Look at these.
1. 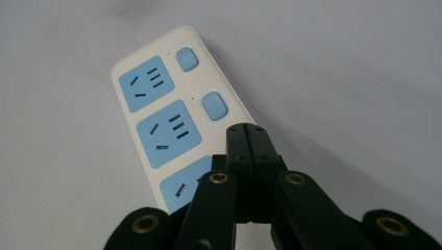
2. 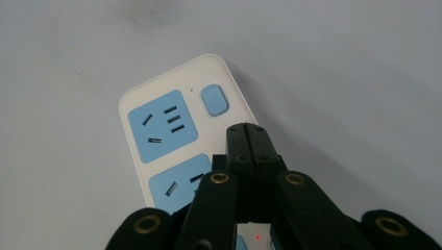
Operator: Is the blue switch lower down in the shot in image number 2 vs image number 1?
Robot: yes
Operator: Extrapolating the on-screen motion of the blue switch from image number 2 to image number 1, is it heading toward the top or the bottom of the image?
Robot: the top
